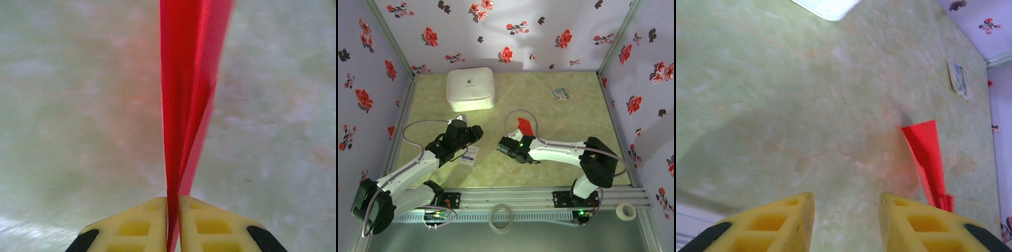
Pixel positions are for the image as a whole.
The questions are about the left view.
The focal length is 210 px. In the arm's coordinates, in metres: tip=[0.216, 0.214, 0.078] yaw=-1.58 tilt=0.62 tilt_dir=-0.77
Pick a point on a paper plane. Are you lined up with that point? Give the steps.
Paper plane: pixel (191, 89)
Spot straight below the gripper: (132, 175)
Error right in the image ≈ 0.054 m
Error up in the image ≈ 0.069 m
Image right, in the arm's axes = (cos(yaw), sin(yaw)) = (cos(-1.58), sin(-1.58)) = (-0.009, -1.000)
Image up, in the arm's axes = (-sin(yaw), cos(yaw)) = (1.000, -0.009)
Move = error right * image right + error up * image up = 0.054 * (-0.009, -1.000) + 0.069 * (1.000, -0.009) = (0.069, -0.055) m
New position = tip + move = (0.216, 0.214) + (0.069, -0.055) = (0.285, 0.159) m
Distance to move = sqrt(0.069^2 + (-0.055)^2) = 0.088 m
Lined up (within 0.02 m)? 0.088 >= 0.02, so no
